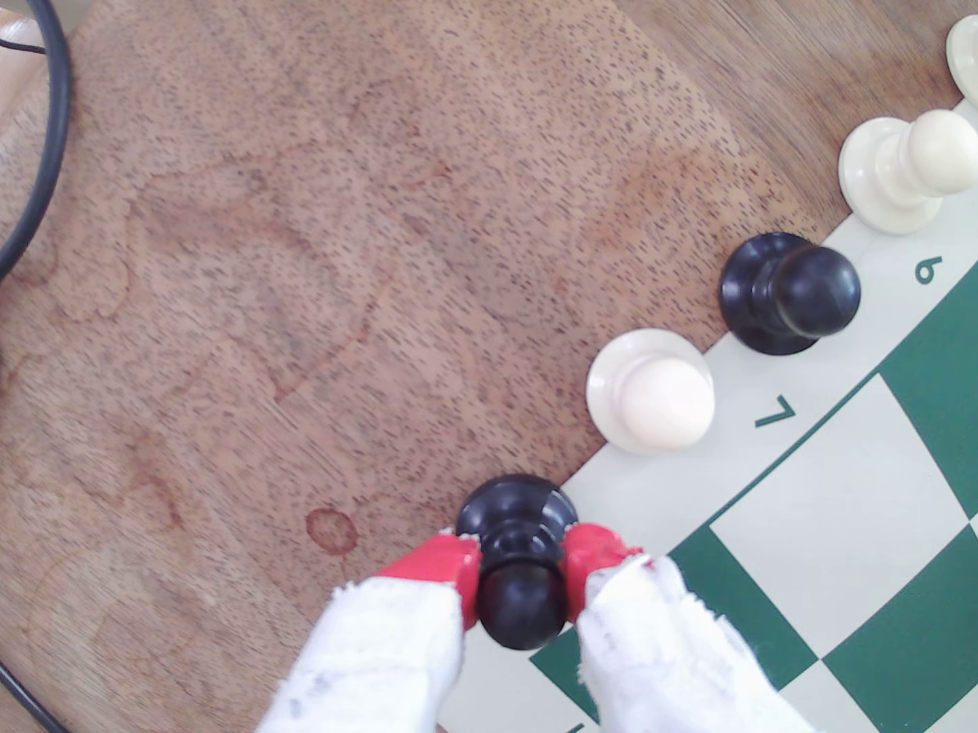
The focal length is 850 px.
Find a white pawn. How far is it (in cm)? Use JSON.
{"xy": [647, 380], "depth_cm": 11.5}
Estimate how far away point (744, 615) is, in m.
0.130
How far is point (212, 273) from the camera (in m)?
0.125
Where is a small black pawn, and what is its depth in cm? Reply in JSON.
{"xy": [788, 288], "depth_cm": 9.4}
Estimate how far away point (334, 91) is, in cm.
11.9
